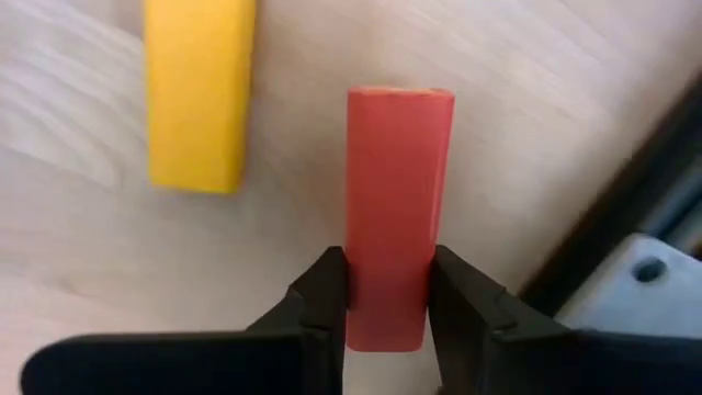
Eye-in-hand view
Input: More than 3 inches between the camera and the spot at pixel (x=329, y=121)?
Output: yes
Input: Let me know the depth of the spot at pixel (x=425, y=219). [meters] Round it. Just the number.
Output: 0.09
